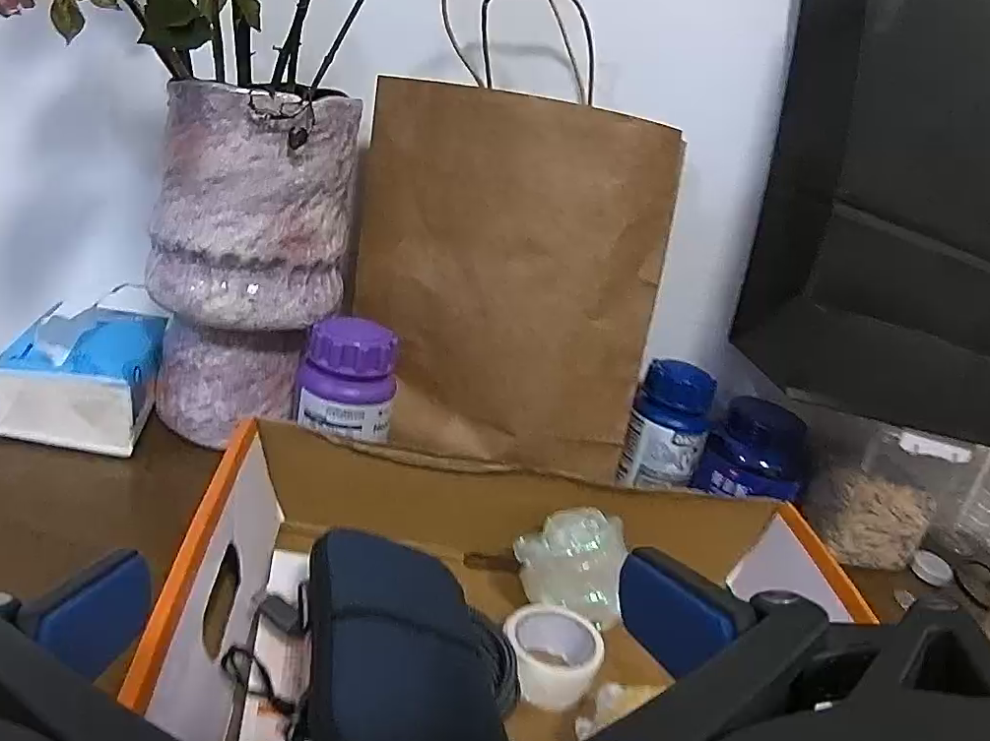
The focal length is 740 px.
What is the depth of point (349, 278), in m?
0.517
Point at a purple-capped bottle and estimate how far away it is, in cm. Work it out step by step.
Position in the image: (350, 358)
Opposite edges: (299, 368), (396, 385)
Apparent size = √((396 - 299)² + (385 - 368)²) = 98 px
Actual size ≈ 6.1 cm
Depth = focal length · actual size / apparent size = 740 · 6.1 / 98 = 46.1 cm
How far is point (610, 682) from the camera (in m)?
0.342
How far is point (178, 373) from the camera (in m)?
0.482
